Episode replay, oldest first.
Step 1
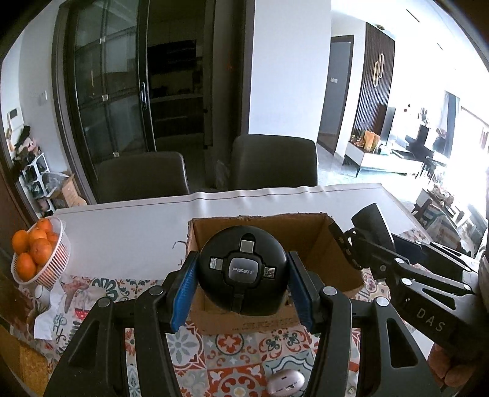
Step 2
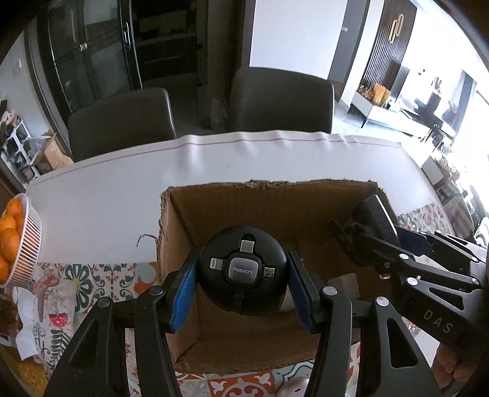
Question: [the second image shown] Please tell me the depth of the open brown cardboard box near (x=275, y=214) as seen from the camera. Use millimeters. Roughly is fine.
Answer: It's roughly 203 mm from the lens.

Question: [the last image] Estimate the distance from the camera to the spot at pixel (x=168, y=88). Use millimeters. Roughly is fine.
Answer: Estimated at 2055 mm.

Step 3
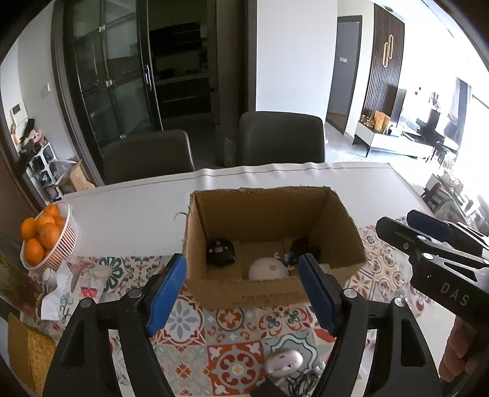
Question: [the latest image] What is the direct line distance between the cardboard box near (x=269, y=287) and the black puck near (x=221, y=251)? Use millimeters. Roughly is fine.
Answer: Roughly 150 mm.

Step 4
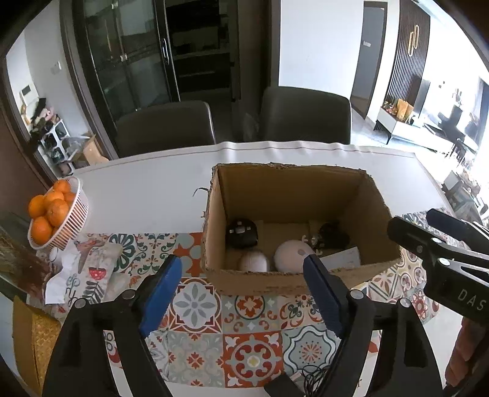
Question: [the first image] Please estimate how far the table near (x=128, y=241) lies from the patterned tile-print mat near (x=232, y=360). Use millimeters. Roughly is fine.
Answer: That's roughly 372 mm.

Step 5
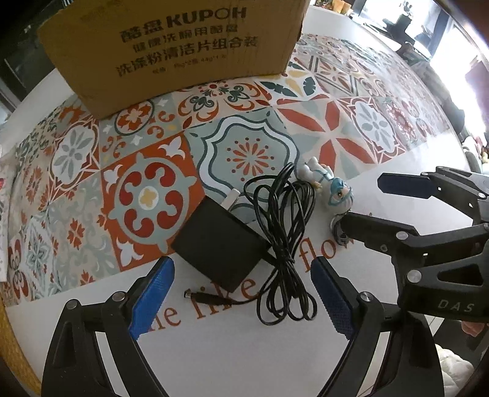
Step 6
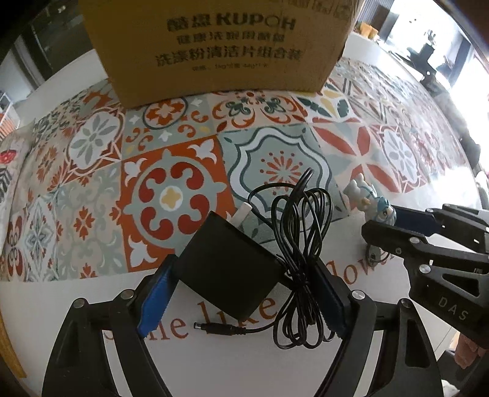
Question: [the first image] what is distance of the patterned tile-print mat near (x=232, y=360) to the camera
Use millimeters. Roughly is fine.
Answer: Around 236 mm.

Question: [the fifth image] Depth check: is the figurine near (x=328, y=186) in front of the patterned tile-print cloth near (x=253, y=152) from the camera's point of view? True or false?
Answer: true

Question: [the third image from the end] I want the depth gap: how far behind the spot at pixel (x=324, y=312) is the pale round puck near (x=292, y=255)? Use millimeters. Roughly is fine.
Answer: 209 mm more distance.

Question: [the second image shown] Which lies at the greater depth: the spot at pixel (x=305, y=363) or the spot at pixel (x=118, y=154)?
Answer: Looks like the spot at pixel (x=118, y=154).

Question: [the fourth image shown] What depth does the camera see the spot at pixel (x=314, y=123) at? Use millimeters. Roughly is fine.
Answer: I'd say 634 mm.

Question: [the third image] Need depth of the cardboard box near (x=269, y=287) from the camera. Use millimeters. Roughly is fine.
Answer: That's 204 mm.

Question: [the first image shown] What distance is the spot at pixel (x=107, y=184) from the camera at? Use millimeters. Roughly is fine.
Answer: Maybe 553 mm.

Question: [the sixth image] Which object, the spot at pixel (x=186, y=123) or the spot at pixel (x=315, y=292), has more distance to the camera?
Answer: The spot at pixel (x=186, y=123) is more distant.

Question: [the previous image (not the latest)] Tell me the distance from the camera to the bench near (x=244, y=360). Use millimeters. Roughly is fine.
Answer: Somewhere near 116 mm.

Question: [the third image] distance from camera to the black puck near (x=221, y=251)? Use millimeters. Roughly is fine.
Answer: Depth: 336 mm.

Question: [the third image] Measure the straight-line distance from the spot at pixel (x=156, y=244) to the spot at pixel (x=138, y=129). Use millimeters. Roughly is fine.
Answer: I'd say 1296 mm.

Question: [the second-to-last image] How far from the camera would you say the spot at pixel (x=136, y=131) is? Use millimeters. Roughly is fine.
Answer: Maybe 152 mm.

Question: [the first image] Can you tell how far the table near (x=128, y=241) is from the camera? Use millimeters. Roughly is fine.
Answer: Close to 418 mm.

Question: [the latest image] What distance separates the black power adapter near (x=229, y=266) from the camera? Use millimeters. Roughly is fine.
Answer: 91 mm, roughly.

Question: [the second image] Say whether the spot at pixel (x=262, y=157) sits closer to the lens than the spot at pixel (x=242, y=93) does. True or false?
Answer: true

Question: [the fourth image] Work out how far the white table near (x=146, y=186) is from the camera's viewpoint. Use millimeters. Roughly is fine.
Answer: It's about 442 mm away.

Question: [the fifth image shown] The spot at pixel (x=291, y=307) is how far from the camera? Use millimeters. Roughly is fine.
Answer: Its depth is about 129 mm.

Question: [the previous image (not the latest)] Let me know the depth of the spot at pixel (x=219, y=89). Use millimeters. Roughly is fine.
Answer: 171 mm from the camera.

